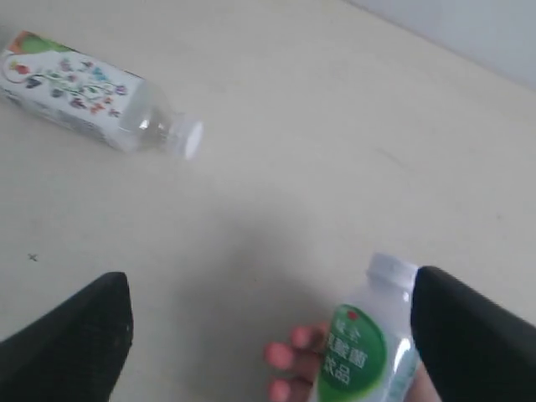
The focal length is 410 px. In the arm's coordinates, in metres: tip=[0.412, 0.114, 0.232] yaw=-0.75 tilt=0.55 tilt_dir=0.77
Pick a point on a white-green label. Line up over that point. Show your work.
White-green label: at (369, 363)
Going straight down, the gripper lands at: (252, 274)
Gap right in the picture ≈ 0.054 m
Gap up in the picture ≈ -0.036 m
Picture right, in the arm's axes = (cos(yaw), sin(yaw)) = (cos(-0.75), sin(-0.75)) = (0.732, -0.682)
Picture up, in the arm's axes = (-sin(yaw), cos(yaw)) = (0.682, 0.732)
Move = gap right · picture right + gap up · picture up = 0.054 · (0.732, -0.682) + (-0.036) · (0.682, 0.732) = (0.015, -0.063) m
Goal = tip + move = (0.412, 0.114) + (0.015, -0.063) = (0.427, 0.051) m
Distance to move = √(0.015² + (-0.063)²) = 0.065 m
Lined up before the move (within 0.02 m)? 0.065 ≥ 0.02, so no
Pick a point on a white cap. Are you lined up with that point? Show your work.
White cap: at (185, 136)
Going straight down, the gripper lands at: (252, 274)
Gap right in the picture ≈ -0.061 m
Gap up in the picture ≈ 0.117 m
Picture right, in the arm's axes = (cos(yaw), sin(yaw)) = (cos(-0.75), sin(-0.75)) = (0.732, -0.682)
Picture up, in the arm's axes = (-sin(yaw), cos(yaw)) = (0.682, 0.732)
Move = gap right · picture right + gap up · picture up = -0.061 · (0.732, -0.682) + 0.117 · (0.682, 0.732) = (0.035, 0.127) m
Goal = tip + move = (0.412, 0.114) + (0.035, 0.127) = (0.447, 0.241) m
Distance to move = √(0.035² + 0.127²) = 0.132 m
Lined up (within 0.02 m)? 0.132 ≥ 0.02, so no
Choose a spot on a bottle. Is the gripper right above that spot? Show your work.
Bottle: at (60, 84)
Going straight down, the gripper lands at: (252, 274)
Gap right in the picture ≈ -0.162 m
Gap up in the picture ≈ 0.154 m
Picture right, in the arm's axes = (cos(yaw), sin(yaw)) = (cos(-0.75), sin(-0.75)) = (0.732, -0.682)
Picture up, in the arm's axes = (-sin(yaw), cos(yaw)) = (0.682, 0.732)
Move = gap right · picture right + gap up · picture up = -0.162 · (0.732, -0.682) + 0.154 · (0.682, 0.732) = (-0.014, 0.223) m
Goal = tip + move = (0.412, 0.114) + (-0.014, 0.223) = (0.398, 0.337) m
Distance to move = √((-0.014)² + 0.223²) = 0.223 m
Lined up (within 0.02 m)? 0.223 ≥ 0.02, so no
